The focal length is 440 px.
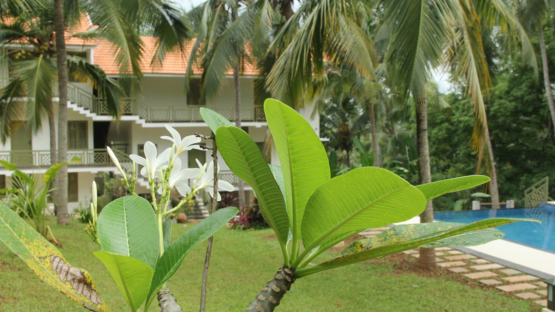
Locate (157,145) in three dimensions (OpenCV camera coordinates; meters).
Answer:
(-4.96, -0.42, 18.34)

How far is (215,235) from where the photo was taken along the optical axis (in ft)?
37.3

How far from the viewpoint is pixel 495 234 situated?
763mm

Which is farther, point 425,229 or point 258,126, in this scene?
point 258,126

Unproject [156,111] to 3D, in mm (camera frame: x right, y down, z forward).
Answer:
(-4941, -1825, 18129)

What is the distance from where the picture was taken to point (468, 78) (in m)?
5.60

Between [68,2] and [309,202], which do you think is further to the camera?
[68,2]

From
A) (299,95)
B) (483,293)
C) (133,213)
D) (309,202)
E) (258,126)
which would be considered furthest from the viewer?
(258,126)

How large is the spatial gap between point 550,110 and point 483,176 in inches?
756

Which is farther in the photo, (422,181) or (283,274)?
(422,181)

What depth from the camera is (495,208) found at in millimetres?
16301

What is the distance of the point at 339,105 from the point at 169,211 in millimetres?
23204

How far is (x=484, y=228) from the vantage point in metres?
0.68

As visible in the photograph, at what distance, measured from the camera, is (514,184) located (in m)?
19.5

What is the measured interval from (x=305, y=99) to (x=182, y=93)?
27.7 ft

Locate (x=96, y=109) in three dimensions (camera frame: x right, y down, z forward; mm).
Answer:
(-6982, -1782, 17108)

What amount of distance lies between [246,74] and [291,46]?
40.0 ft

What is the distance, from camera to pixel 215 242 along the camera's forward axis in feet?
33.2

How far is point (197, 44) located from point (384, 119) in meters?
13.0

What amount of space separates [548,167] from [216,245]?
614 inches

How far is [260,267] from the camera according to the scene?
7562 millimetres

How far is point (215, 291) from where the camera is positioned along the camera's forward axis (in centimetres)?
611

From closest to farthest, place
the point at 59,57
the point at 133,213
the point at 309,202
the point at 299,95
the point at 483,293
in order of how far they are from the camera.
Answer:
the point at 309,202 → the point at 133,213 → the point at 483,293 → the point at 299,95 → the point at 59,57
